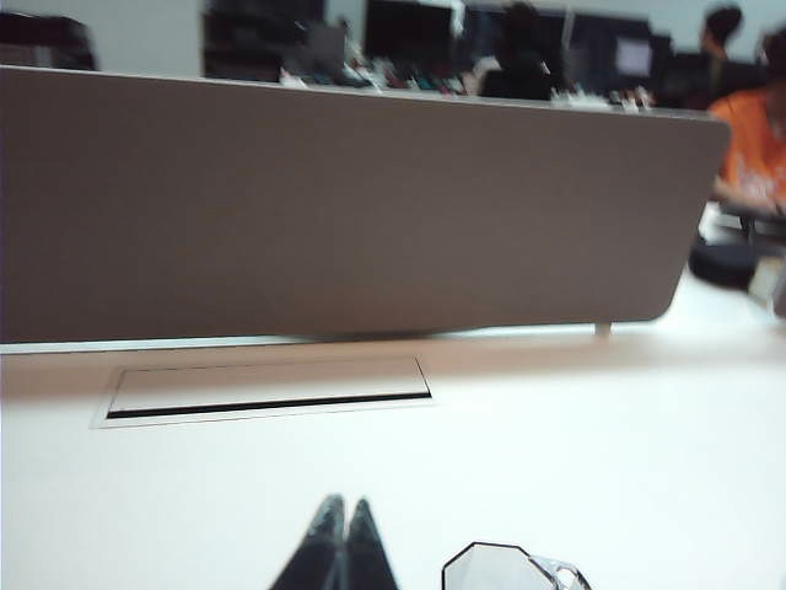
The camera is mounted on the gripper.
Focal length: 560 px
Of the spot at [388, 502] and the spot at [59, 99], the spot at [59, 99] is higher.
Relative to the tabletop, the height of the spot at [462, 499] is 0.0 centimeters.
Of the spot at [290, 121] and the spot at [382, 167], the spot at [382, 167] is lower.
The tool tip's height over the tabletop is 35.1 centimeters.
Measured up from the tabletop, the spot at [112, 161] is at 25.7 centimeters.
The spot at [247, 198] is 21.9 centimeters above the tabletop.
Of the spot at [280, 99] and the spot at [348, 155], the spot at [348, 155] is lower.
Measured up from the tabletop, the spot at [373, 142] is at 28.9 centimeters.
